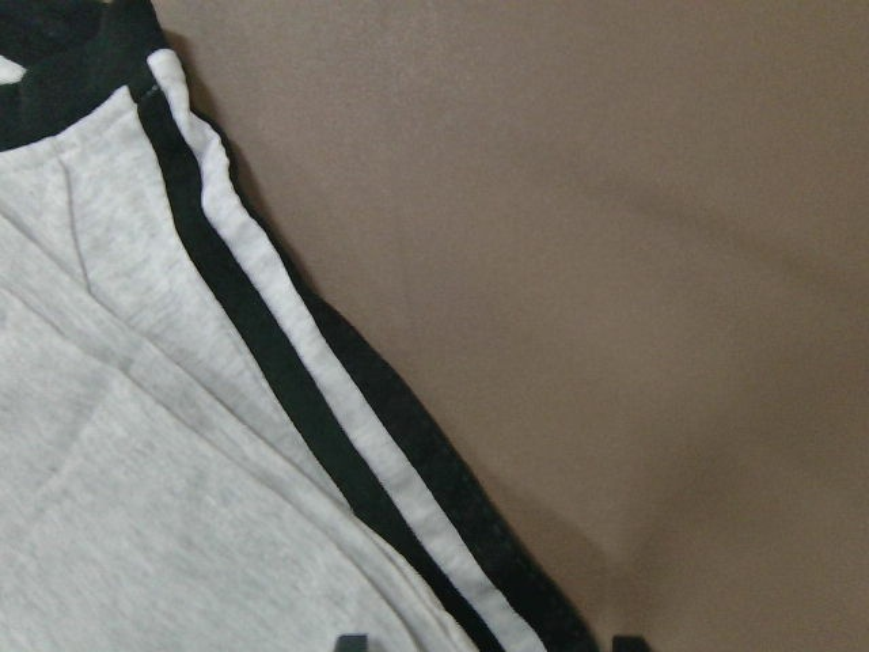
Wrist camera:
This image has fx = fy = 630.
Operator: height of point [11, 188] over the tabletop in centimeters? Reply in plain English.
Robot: It's 0.0cm up.
